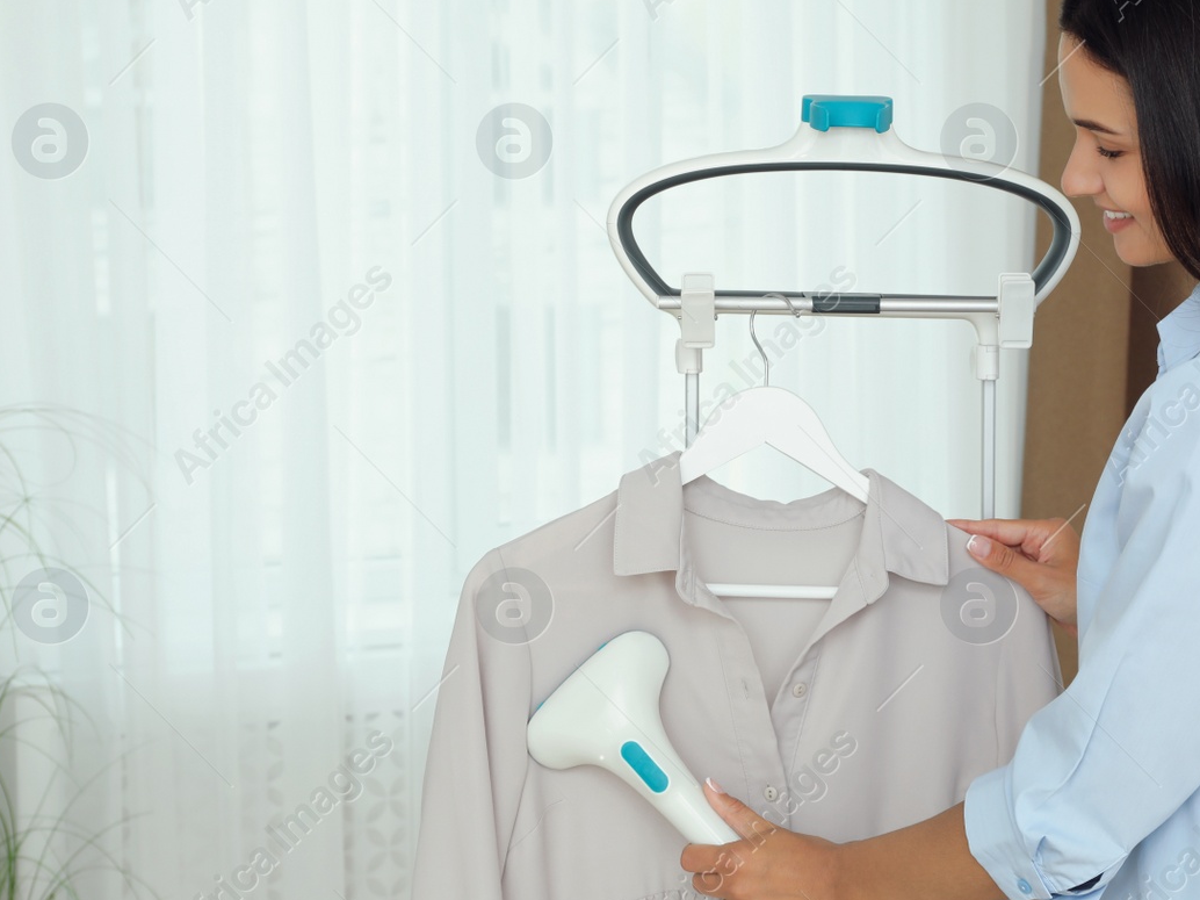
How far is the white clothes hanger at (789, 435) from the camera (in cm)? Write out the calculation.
Edge pixels: (688, 275), (829, 598)
True span ~ 29.6 cm
Span in pixels = sqrt((829 - 688)**2 + (598 - 275)**2) = 352 px
Focal length ~ 1410 px
Depth = focal length * true span / span in pixels = 1410 * 29.6 / 352 = 118.6 cm
